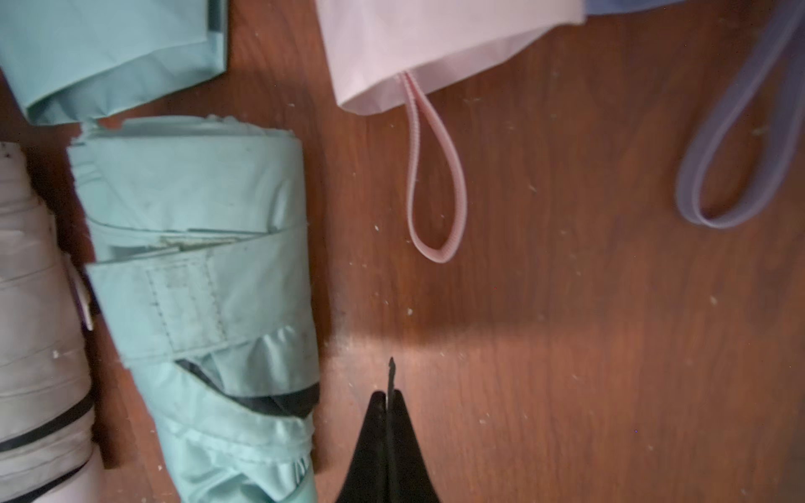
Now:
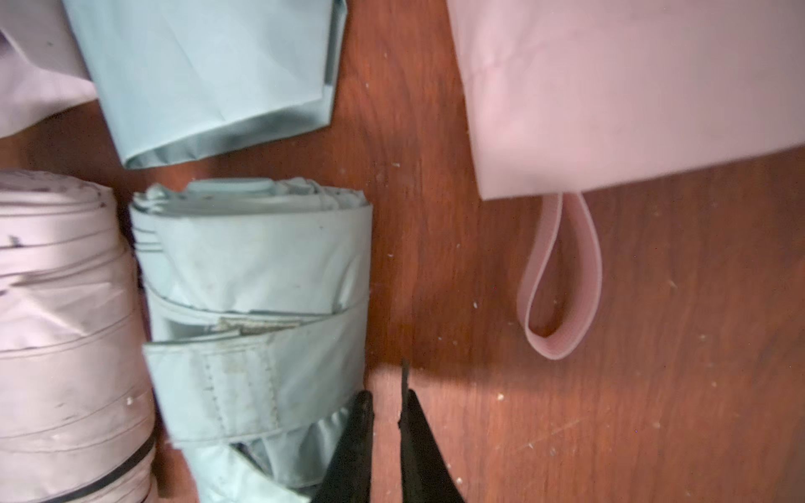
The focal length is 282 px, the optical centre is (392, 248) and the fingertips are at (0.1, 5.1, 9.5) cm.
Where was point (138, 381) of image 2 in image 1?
[64, 336]
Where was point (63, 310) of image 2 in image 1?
out of view
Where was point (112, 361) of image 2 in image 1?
[32, 312]
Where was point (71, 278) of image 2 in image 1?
out of view
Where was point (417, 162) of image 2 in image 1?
[309, 100]
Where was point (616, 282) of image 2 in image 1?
[488, 194]
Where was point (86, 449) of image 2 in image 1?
[8, 398]
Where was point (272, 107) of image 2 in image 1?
[159, 46]
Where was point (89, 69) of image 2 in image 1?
out of view
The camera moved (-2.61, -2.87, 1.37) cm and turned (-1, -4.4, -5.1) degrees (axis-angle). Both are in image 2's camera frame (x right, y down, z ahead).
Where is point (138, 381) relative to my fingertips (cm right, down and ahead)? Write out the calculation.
Match in image 1: (64, 336)
Lens distortion: small
With the camera's turn undone = (64, 336) rotated by (1, 4.4, 5.1) degrees = (106, 298)
Shift in y = 298 − 381 = -83 px
Pixels from centre = 298 − 248 = 50 px
Depth = (focal length × move down − pixels from centre × move ahead) ÷ shift = (282 × (-2.87) − 50 × 1.37) ÷ (-83) = (-809.34 − 68.5) ÷ (-83) = -877.84 ÷ (-83) = 10.6 cm
Right of the camera ≈ -9.5 cm
Down from the camera ≈ 4.7 cm
From the fingertips = (right, down, depth) − fingertips = (-9.5, 4.7, 10.6) − (0.1, 5.1, 9.5) = (-9.6, -0.4, 1.1) cm
Between the fingers? no
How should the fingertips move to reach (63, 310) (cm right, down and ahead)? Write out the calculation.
Match in image 1: out of view, so can't triangulate
Estimated depth ≈ 8.6 cm
Right of the camera = (x − centre x) × depth ÷ focal length = (63 − 392) × 8.6 ÷ 282 = -10.0 cm
Down from the camera = (y − centre y) × depth ÷ focal length = (310 − 248) × 8.6 ÷ 282 = 1.9 cm
From the fingertips = (right, down, depth) − fingertips = (-10.0, 1.9, 8.6) − (0.1, 5.1, 9.5) = (-10.1, -3.2, -0.9) cm
Between the fingers? no
